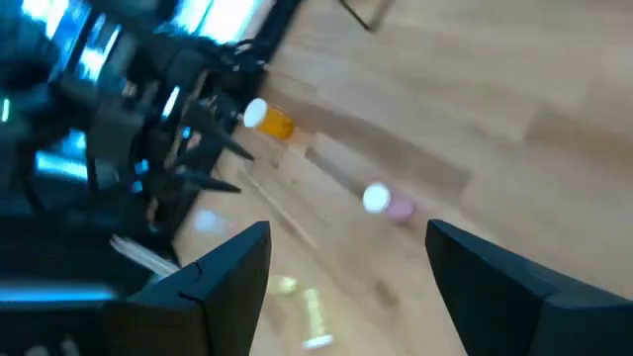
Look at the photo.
1. Quick one: depth of the white round cap near [377, 197]? Measure in mm.
It's 302 millimeters away.
2. Horizontal alignment with the white round cap near [377, 197] requires moving which way, left or right?
Right, I think.
